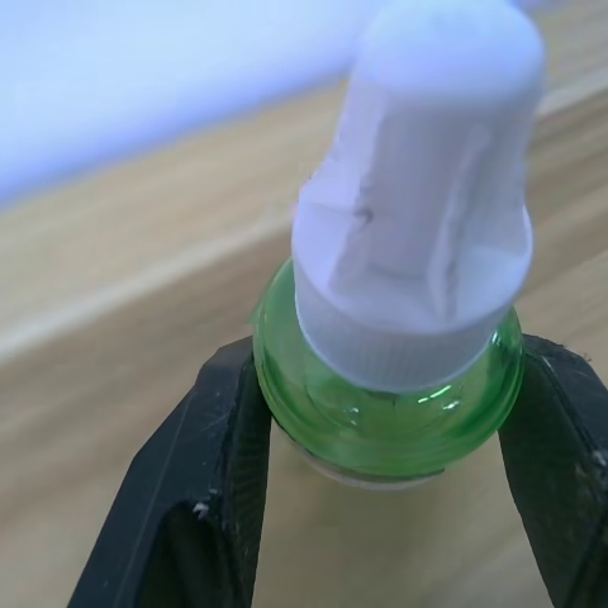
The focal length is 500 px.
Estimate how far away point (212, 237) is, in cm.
16.1
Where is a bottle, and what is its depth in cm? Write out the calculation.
Position in the image: (388, 336)
Edge pixels: (293, 232), (530, 251)
Size in pixels = √((530 - 293)² + (251 - 232)²) = 238 px
Physical size ≈ 2.8 cm
Distance from the camera = focal length × physical size / size in pixels = 500 × 2.8 / 238 = 5.9 cm
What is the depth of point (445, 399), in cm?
7.0
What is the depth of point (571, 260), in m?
0.155
